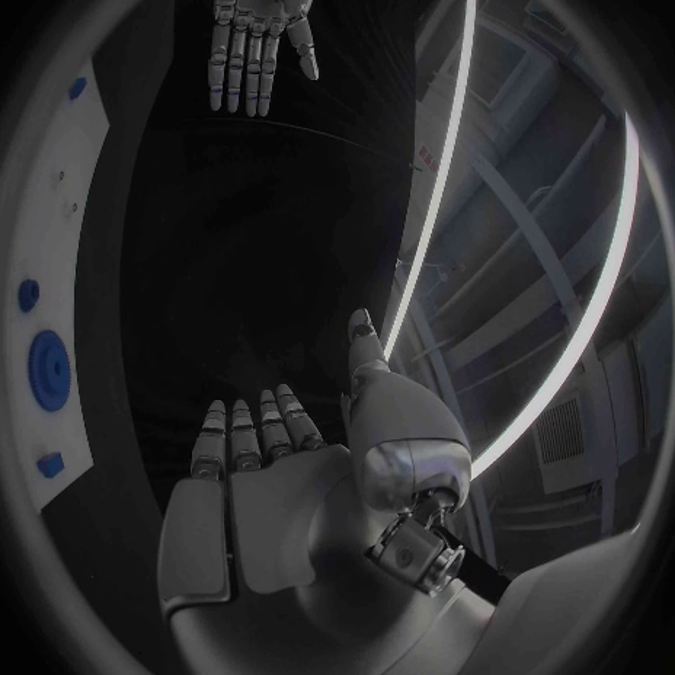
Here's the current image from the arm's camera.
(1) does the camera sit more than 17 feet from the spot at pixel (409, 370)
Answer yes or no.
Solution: no
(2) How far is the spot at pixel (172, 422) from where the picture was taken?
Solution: It's about 2.3 feet away.
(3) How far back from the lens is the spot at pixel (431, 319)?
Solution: The camera is 6.6 feet from the spot at pixel (431, 319).
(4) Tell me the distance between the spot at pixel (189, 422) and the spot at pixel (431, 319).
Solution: Roughly 7.3 feet.
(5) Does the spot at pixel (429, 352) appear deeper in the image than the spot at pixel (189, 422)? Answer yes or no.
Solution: yes
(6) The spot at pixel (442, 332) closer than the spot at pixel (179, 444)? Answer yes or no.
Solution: no
